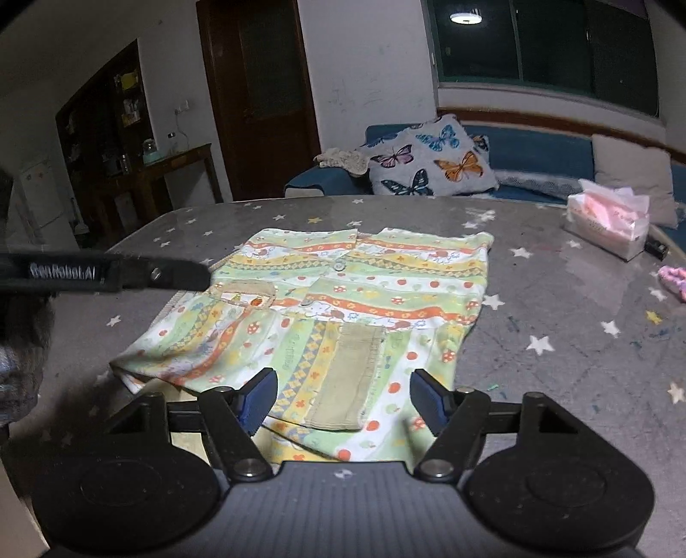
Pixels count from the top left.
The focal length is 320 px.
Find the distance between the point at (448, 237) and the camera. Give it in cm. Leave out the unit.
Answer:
40.0
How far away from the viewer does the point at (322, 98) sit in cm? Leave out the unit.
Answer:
177.3
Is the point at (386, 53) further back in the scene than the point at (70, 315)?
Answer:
yes
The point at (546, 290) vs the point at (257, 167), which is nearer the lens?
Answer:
point at (546, 290)
